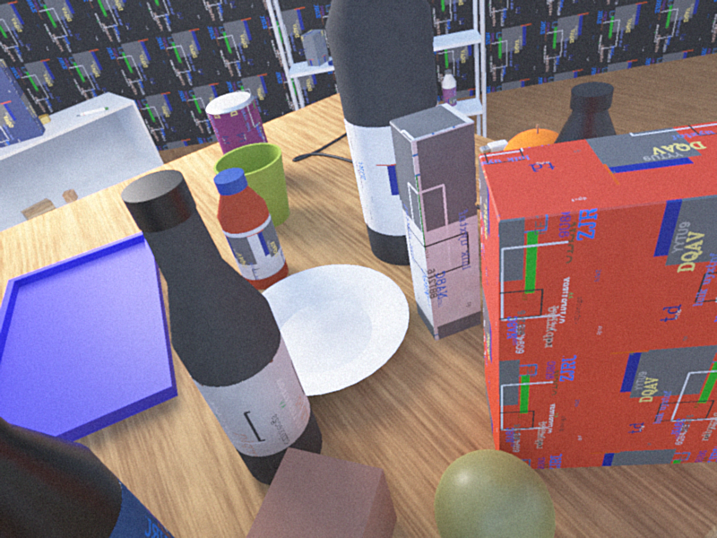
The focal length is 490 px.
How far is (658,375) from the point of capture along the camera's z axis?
262mm

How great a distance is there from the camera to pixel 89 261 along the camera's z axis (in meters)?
0.636

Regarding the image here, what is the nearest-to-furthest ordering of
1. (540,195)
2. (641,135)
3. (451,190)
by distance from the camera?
(540,195), (641,135), (451,190)

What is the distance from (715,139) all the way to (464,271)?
19.6cm

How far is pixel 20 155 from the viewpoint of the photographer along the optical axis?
1.680 m

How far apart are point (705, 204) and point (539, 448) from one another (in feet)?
0.603

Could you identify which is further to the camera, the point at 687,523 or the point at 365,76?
the point at 365,76

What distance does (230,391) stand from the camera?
0.285 m

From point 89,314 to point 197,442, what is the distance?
0.247m

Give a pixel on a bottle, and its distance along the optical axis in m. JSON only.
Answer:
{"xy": [249, 230], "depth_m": 0.485}

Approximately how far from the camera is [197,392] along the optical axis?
0.436 m

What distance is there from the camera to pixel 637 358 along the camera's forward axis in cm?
25.5

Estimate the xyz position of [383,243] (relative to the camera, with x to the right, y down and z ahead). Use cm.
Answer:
(2.6, -2.7, 51.2)

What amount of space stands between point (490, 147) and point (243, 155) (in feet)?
1.084

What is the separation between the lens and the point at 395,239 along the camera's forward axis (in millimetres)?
500

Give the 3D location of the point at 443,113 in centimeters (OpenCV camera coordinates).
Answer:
(5.8, -10.6, 33.7)

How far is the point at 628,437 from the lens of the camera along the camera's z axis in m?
0.300

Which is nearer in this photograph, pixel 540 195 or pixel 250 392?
pixel 540 195

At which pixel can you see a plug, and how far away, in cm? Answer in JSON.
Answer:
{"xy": [494, 146], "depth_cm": 66.7}

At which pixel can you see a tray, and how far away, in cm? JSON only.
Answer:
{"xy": [85, 342], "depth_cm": 51.3}
